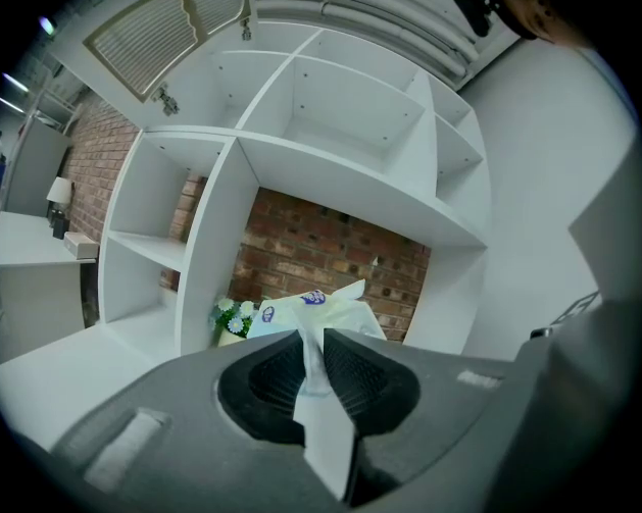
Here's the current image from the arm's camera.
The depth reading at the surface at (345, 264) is 571 millimeters.
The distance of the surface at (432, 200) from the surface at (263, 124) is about 423 millimeters.
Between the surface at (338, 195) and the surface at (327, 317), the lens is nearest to the surface at (327, 317).
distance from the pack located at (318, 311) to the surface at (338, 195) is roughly 339 millimeters
